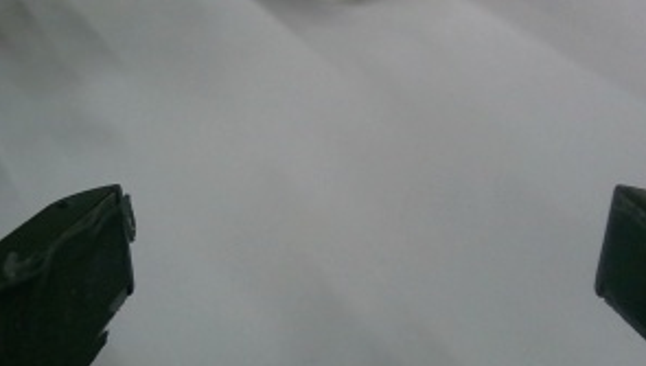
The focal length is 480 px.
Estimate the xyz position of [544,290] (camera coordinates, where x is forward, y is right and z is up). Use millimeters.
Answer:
(183, 85, -41)

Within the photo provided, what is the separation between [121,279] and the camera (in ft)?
0.271

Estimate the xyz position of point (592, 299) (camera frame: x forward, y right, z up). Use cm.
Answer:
(18.0, 10.2, -4.4)

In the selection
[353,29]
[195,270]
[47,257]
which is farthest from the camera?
[353,29]

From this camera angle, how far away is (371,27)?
10.50 inches

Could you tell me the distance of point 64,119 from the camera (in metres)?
0.233

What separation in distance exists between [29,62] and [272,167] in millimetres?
154

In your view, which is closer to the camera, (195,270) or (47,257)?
(47,257)

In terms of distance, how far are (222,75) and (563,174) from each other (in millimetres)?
173

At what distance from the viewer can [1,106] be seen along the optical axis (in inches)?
9.36

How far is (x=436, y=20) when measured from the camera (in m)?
0.270

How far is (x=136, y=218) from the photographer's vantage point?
204mm

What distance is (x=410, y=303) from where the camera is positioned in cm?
18.2

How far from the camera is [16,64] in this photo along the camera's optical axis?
0.833 ft

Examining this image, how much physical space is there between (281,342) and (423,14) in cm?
19.8

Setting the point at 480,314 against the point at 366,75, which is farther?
the point at 366,75

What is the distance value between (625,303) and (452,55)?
0.194 meters

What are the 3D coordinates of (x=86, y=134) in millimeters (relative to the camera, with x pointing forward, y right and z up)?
(228, -115, 23)

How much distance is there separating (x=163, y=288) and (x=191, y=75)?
11.6cm

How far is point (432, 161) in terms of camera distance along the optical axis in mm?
217

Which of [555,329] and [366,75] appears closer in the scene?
[555,329]

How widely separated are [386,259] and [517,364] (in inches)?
2.33

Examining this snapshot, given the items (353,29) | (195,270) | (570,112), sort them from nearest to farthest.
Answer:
(195,270)
(570,112)
(353,29)
